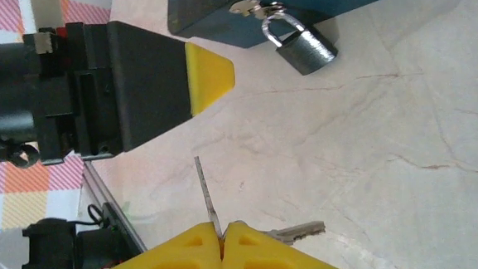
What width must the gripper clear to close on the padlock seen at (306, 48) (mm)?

26

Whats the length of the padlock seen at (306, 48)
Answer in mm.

49

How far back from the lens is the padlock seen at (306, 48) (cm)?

21.2

